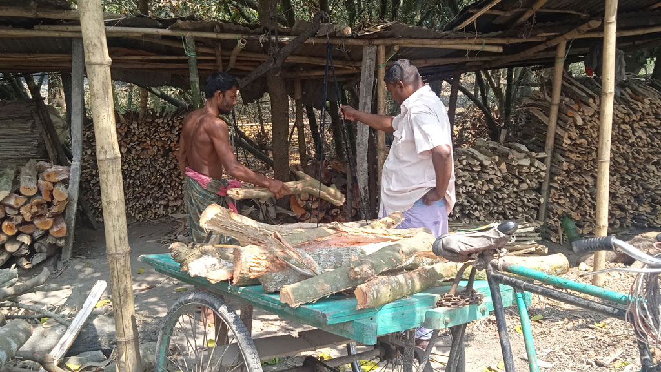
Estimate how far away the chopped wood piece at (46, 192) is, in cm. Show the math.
Edge pixels: (46, 181), (46, 201)
Physical span ≈ 22.8 cm
Span in pixels = 201 − 181 = 20 px
Focal length ≈ 500 px
Depth = focal length × physical span ÷ span in pixels = 500 × 22.8 ÷ 20 = 570.0 cm
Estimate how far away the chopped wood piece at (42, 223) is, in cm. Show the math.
Edge pixels: (33, 222), (53, 222)
Physical span ≈ 22.8 cm
Span in pixels = 53 − 33 = 20 px
Depth = focal length × physical span ÷ span in pixels = 500 × 22.8 ÷ 20 = 570.0 cm
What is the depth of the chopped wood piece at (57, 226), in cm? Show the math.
Edge pixels: (59, 214), (59, 238)
Physical span ≈ 26.1 cm
Span in pixels = 238 − 214 = 24 px
Depth = focal length × physical span ÷ span in pixels = 500 × 26.1 ÷ 24 = 543.8 cm
